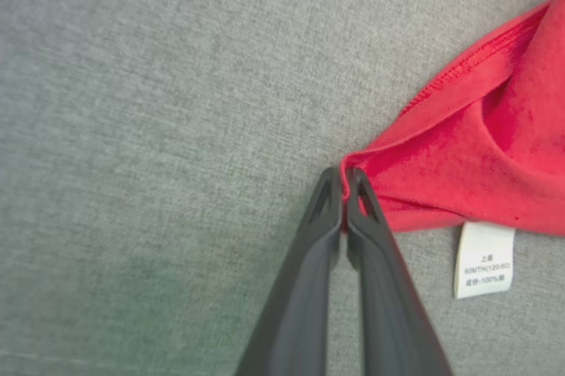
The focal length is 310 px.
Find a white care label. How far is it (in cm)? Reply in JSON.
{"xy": [485, 260], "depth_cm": 12.2}
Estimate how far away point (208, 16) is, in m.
0.098
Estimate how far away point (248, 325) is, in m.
0.091
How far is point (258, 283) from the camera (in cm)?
9.4
